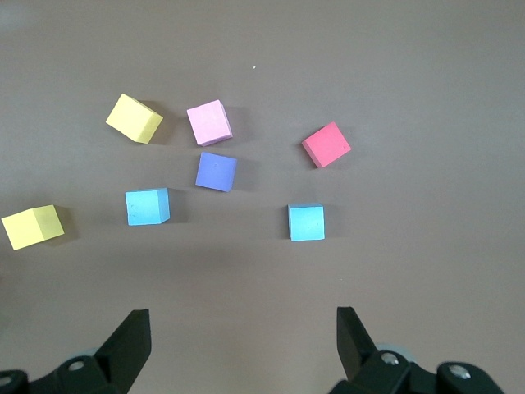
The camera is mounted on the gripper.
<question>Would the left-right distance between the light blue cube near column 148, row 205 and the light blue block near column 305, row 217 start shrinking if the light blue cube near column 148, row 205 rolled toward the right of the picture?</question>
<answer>yes</answer>
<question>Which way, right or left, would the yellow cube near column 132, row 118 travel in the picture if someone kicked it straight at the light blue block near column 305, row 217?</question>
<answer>right</answer>
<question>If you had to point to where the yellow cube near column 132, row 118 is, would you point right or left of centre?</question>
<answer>left</answer>
